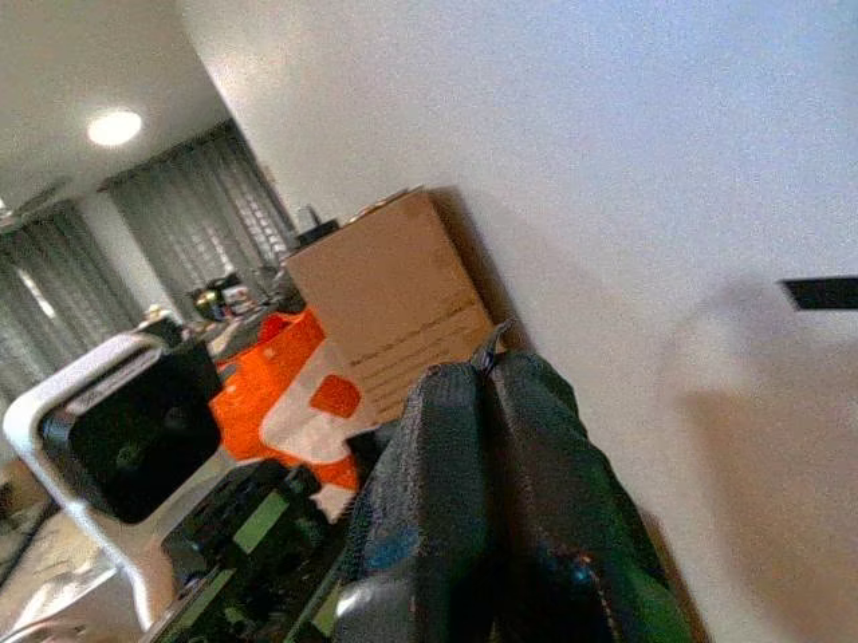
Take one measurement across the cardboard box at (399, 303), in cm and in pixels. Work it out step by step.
Physical size ~ 17.8 cm
Endpoints: (334, 341), (463, 267)
Apparent size = sqrt((463 - 334)**2 + (341 - 267)**2) = 149 px
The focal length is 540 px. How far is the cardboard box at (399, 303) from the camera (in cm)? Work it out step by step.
Distance from the camera = focal length * physical size / apparent size = 540 * 17.8 / 149 = 64.5 cm
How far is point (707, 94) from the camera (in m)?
0.25
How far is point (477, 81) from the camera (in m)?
0.47
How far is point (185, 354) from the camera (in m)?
0.18
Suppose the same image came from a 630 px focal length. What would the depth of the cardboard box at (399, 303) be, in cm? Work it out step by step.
Distance from the camera = focal length * physical size / apparent size = 630 * 17.8 / 149 = 75.3 cm
